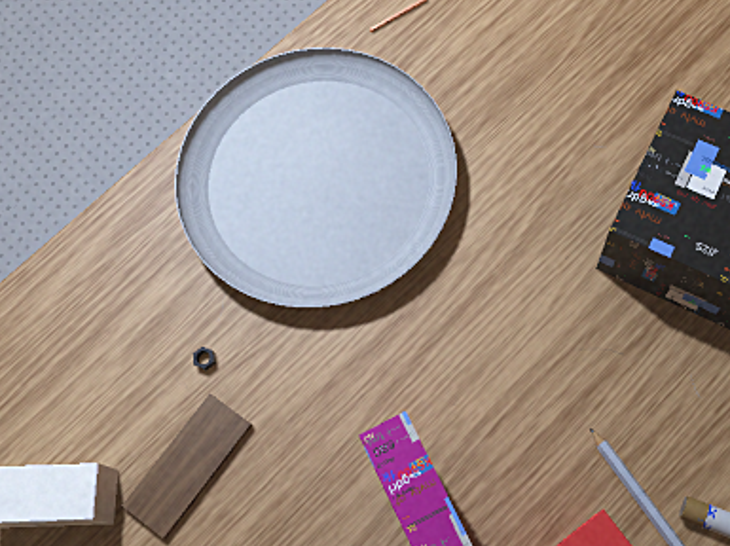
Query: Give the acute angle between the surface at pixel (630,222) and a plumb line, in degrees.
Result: 90
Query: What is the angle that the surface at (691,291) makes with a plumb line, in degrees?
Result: 0
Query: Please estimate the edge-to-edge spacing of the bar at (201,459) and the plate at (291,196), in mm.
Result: 67
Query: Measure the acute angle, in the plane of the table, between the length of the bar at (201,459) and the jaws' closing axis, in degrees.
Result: 55
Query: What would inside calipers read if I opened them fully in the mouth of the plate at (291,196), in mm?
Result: 189
